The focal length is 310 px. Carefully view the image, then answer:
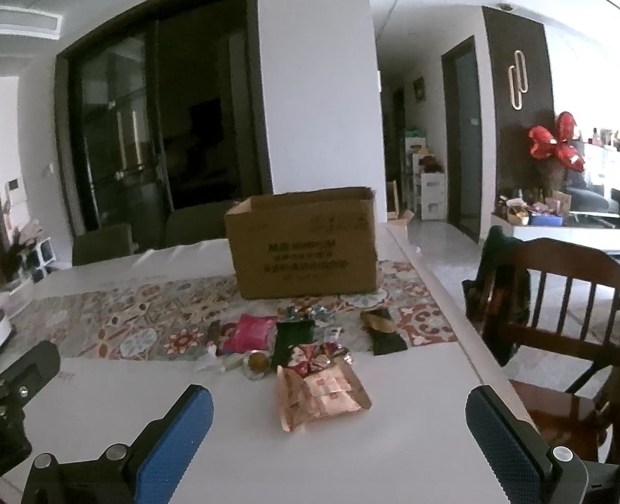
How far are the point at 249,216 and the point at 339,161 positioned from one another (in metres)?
1.219

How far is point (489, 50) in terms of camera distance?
1.860 m

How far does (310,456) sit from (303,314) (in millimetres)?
223

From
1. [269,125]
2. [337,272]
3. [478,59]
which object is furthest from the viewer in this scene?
[478,59]

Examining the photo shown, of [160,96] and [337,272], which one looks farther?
[160,96]

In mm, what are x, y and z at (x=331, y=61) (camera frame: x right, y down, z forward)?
(85, -1008, 1400)

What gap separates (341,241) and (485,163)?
2.580 m

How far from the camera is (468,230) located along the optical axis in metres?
3.037

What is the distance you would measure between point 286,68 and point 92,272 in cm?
130.4

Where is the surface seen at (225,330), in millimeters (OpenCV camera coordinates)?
(-127, 112, 435)

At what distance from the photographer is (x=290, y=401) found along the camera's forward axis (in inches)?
10.32

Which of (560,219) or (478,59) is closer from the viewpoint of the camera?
(560,219)

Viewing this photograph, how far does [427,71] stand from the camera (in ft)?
11.310

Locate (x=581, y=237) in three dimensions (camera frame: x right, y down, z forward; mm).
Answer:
(2320, -231, 1898)

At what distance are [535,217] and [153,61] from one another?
288.9 cm

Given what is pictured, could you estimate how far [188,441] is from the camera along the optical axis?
0.261 feet

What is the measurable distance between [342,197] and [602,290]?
2.524 meters

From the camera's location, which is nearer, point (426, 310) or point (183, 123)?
point (426, 310)

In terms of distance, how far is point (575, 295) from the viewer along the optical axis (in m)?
1.638

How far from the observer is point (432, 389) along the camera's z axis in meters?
0.273

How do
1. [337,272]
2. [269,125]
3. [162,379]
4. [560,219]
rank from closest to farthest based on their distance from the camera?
[162,379] < [337,272] < [269,125] < [560,219]

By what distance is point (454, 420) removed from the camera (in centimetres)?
23.2

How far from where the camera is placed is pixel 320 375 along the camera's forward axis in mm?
272
